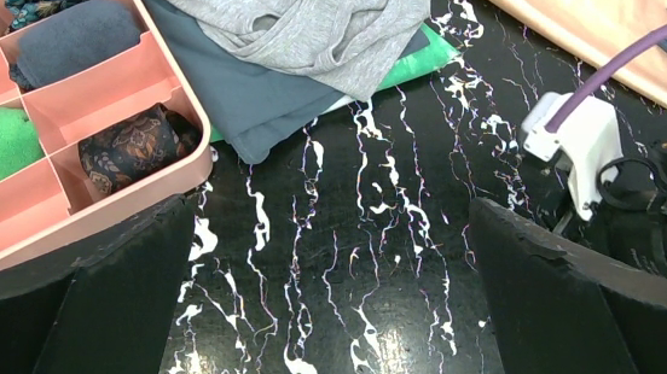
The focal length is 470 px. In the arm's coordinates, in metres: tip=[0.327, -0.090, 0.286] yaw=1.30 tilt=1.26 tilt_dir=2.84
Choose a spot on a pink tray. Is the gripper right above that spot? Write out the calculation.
Pink tray: at (46, 206)
Going straight down, the gripper lands at: (306, 294)
Gap right in the picture ≈ -0.227 m
Gap up in the picture ≈ 0.066 m
Picture right, in the arm's axes = (cos(yaw), sin(yaw)) = (cos(1.30), sin(1.30)) = (0.267, 0.964)
Picture up, in the arm's axes = (-sin(yaw), cos(yaw)) = (-0.964, 0.267)
Move = gap right * picture right + gap up * picture up = -0.227 * (0.267, 0.964) + 0.066 * (-0.964, 0.267) = (-0.124, -0.201) m
Goal = tip + move = (0.327, -0.090) + (-0.124, -0.201) = (0.203, -0.291) m
Distance to move = sqrt((-0.124)^2 + (-0.201)^2) = 0.236 m
Lined up (within 0.02 m)? 0.236 >= 0.02, so no
